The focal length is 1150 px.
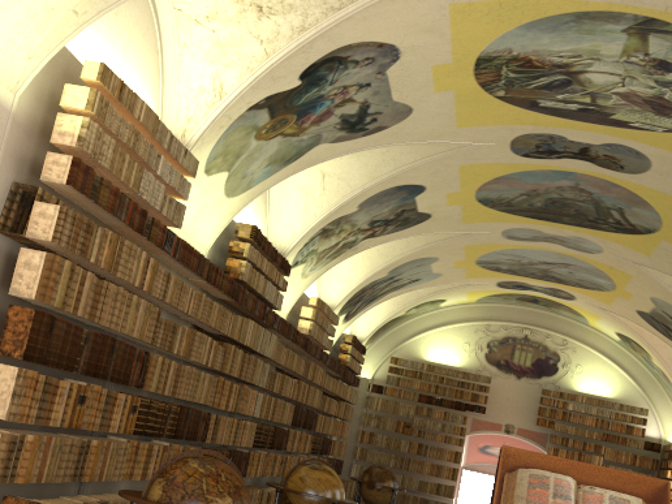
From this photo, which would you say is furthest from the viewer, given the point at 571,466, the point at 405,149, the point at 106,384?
the point at 405,149

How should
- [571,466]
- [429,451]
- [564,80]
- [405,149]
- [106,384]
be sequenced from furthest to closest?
[429,451], [405,149], [564,80], [106,384], [571,466]

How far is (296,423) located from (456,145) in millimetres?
8812

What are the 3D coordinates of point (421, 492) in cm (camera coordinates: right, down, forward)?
(281, 798, 3881)

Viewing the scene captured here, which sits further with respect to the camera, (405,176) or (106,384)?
(405,176)

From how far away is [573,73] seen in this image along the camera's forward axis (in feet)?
54.4

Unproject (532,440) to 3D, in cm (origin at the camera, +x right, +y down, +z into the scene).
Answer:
(646, 623, 3879)

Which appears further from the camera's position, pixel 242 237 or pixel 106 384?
pixel 242 237

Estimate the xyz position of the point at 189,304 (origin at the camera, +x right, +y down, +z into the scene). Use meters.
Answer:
(-2.00, 0.71, 15.72)

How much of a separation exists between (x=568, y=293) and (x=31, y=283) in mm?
26258

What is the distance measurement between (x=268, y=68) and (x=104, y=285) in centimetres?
392

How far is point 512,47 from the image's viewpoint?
51.7 feet

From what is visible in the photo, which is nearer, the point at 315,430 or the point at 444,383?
the point at 315,430

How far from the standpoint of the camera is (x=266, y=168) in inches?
705

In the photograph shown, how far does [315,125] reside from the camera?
17.4m

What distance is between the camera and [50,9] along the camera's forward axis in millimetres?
10238

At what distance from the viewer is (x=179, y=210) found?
14.4 m

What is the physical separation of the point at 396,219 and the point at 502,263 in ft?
25.8

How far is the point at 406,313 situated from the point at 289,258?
16.0m

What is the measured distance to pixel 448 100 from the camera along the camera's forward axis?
17.9 m

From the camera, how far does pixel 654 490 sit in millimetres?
8664

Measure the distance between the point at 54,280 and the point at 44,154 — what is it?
1.54m

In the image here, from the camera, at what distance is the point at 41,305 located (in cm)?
1131
